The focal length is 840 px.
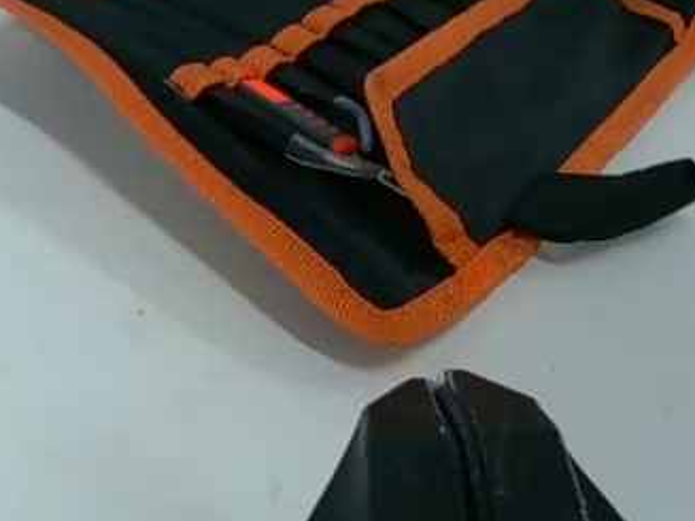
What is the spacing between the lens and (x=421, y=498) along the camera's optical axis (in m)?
0.068

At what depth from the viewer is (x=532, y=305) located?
0.209m

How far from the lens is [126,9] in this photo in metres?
0.249

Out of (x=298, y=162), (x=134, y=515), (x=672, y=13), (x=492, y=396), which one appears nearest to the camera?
(x=492, y=396)

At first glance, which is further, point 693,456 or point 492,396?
point 693,456

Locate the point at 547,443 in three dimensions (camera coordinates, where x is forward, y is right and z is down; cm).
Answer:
(7.5, 1.8, 1.7)

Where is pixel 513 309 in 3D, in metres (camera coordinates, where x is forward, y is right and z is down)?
(0.207, 0.041, 0.012)

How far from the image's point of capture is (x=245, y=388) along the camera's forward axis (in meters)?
0.184

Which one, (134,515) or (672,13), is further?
(672,13)

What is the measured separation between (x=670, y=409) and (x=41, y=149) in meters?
0.176

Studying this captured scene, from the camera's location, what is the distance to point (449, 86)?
23.4 cm

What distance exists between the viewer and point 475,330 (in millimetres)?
202

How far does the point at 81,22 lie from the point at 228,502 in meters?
0.140

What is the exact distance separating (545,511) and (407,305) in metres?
0.122

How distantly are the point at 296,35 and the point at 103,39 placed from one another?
0.177 feet

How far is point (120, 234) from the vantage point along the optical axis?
213mm

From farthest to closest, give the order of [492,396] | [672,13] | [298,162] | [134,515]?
[672,13] → [298,162] → [134,515] → [492,396]

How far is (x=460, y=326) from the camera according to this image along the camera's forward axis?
20.2 centimetres

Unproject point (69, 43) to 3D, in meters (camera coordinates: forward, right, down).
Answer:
(0.225, -0.073, -0.056)

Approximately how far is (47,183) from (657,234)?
0.543 ft

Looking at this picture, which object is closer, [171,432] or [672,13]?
[171,432]

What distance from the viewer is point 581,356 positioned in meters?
0.199
